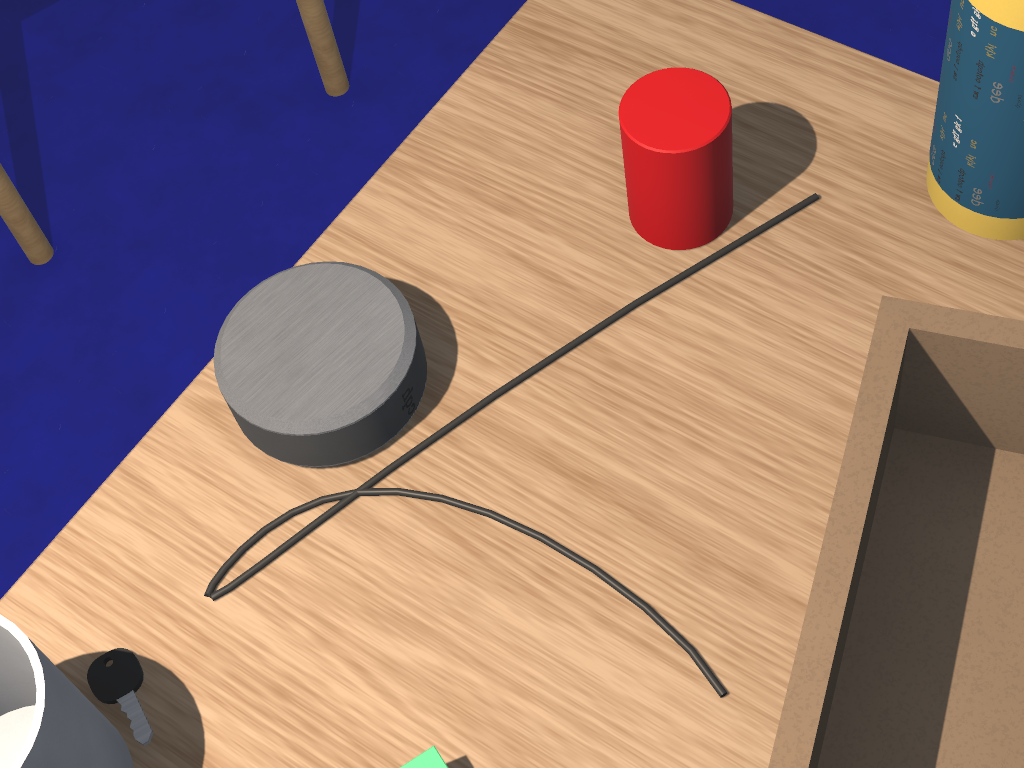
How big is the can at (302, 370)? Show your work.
Actual span ≈ 8.3 cm
Opposite edges: (224, 396), (418, 332)
Apparent span = √((418 - 224)² + (396 - 332)²) = 204 px
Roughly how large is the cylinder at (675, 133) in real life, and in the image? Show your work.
Actual span ≈ 7.9 cm
Opposite edges: (674, 67), (678, 249)
Apparent span = √((678 - 674)² + (249 - 67)²) = 182 px
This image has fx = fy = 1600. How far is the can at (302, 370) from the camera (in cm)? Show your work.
Distance = focal length · actual span / apparent span = 1600 · 8.3 / 204 = 65.1 cm
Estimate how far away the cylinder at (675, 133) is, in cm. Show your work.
Distance = focal length · actual span / apparent span = 1600 · 7.9 / 182 = 69.5 cm
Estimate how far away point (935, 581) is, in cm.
60.2
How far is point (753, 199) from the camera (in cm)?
71.0
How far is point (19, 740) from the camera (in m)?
0.613
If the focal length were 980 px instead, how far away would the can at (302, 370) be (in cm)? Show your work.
Distance = focal length · actual span / apparent span = 980 · 8.3 / 204 = 39.9 cm
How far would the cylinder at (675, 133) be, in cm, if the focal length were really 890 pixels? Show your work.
Distance = focal length · actual span / apparent span = 890 · 7.9 / 182 = 38.6 cm
